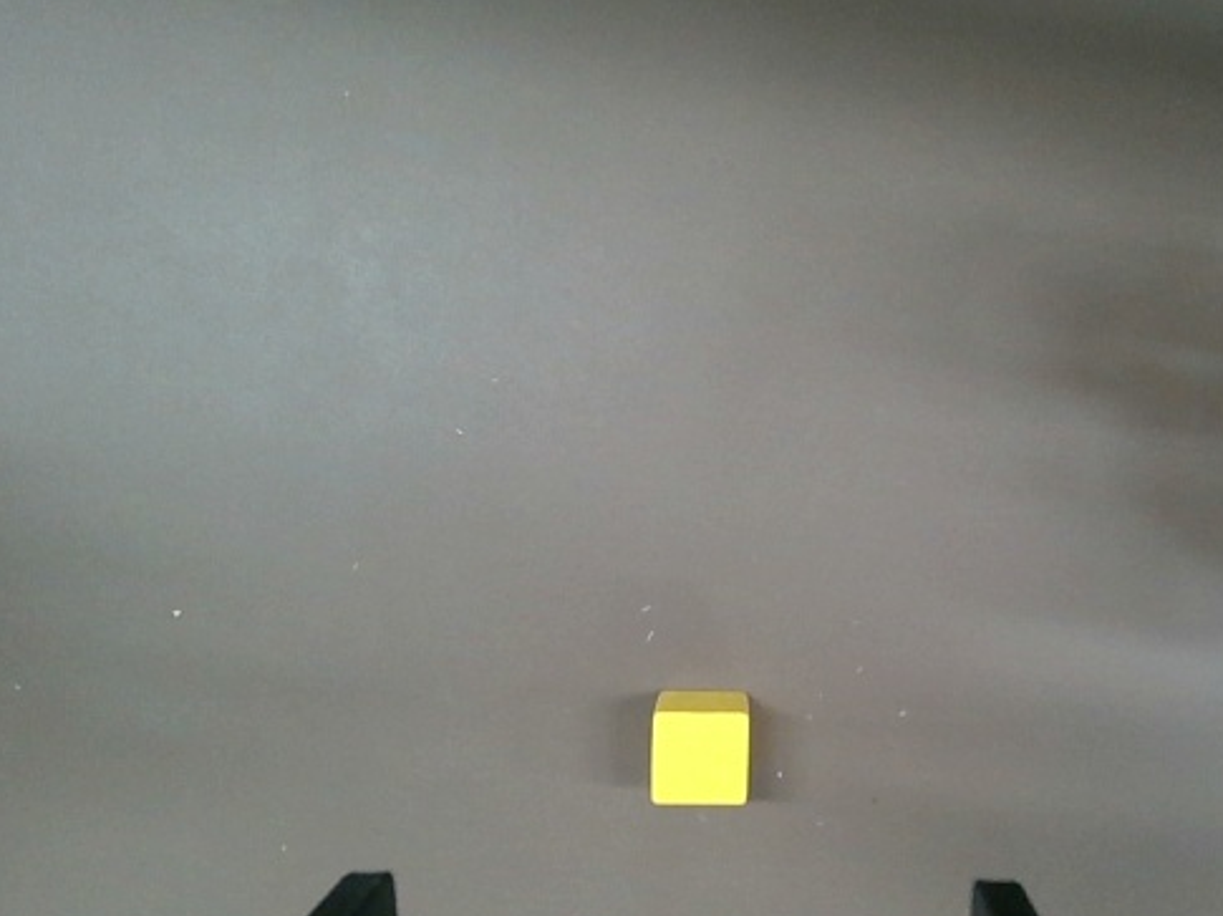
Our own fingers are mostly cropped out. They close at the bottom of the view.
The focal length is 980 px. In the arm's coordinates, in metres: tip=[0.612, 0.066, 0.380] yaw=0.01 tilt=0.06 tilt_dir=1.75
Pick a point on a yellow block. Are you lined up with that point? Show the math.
Yellow block: at (697, 728)
Spot straight below the gripper: (739, 616)
Gap right in the picture ~ -0.021 m
Gap up in the picture ~ -0.051 m
Picture right, in the arm's axes = (cos(yaw), sin(yaw)) = (cos(0.01), sin(0.01)) = (1.000, 0.010)
Picture up, in the arm's axes = (-sin(yaw), cos(yaw)) = (-0.010, 1.000)
Move = gap right * picture right + gap up * picture up = -0.021 * (1.000, 0.010) + (-0.051) * (-0.010, 1.000) = (-0.020, -0.051) m
Target = tip + move = (0.612, 0.066) + (-0.020, -0.051) = (0.592, 0.015) m
Length of the move = sqrt((-0.020)**2 + (-0.051)**2) = 0.055 m
Lined up (within 0.02 m)? 0.055 >= 0.02, so no
